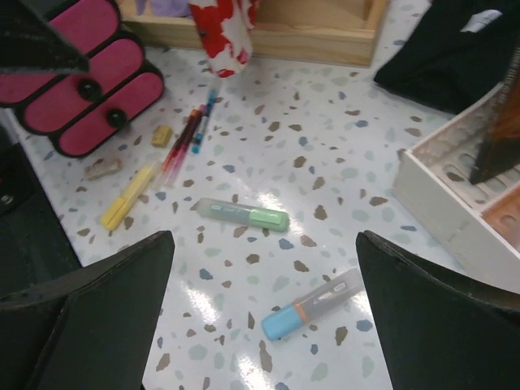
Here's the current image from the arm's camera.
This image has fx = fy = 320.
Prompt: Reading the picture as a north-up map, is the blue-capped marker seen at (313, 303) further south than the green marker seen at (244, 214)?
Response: yes

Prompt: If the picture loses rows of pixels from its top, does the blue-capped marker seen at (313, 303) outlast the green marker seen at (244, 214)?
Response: yes

